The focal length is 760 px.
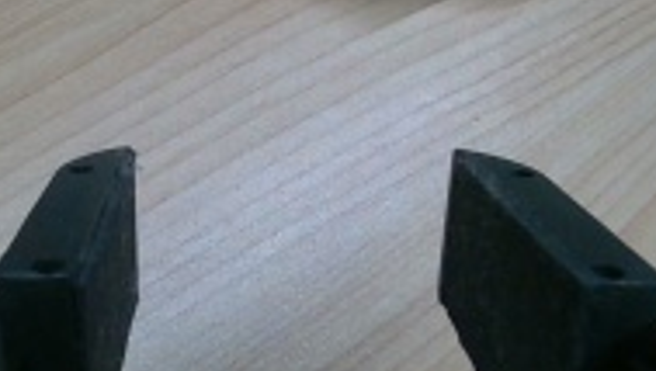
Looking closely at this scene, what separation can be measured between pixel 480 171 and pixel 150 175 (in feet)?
0.288

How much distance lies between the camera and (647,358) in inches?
3.03

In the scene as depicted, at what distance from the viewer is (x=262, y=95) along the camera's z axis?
18.0cm

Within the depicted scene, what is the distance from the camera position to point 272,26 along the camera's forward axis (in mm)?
193

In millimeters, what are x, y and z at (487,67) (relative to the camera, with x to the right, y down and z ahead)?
(39, -29, 194)

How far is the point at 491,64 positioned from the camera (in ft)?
0.640

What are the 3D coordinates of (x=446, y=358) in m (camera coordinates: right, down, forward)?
(0.022, 0.034, 0.151)

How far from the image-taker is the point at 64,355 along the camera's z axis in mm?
72

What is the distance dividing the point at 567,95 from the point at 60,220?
0.473 feet

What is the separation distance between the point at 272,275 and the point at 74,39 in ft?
0.264

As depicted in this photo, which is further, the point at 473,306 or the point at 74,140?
the point at 74,140

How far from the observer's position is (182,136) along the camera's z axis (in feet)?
0.560

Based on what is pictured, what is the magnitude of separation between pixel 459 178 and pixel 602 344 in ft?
0.102

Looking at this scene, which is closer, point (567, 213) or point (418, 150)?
point (567, 213)

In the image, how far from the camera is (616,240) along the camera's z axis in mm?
83

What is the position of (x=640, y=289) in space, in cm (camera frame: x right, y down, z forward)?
(2.8, 1.0, 7.5)

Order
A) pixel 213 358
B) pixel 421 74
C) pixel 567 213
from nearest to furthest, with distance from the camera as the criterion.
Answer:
pixel 567 213 → pixel 213 358 → pixel 421 74

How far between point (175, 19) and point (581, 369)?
143 millimetres

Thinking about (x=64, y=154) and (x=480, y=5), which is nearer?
(x=64, y=154)

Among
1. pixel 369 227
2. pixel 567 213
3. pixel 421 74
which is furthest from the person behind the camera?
pixel 421 74

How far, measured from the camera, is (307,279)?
0.512 feet

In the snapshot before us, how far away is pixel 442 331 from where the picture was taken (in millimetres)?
154

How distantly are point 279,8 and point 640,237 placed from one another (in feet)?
0.330
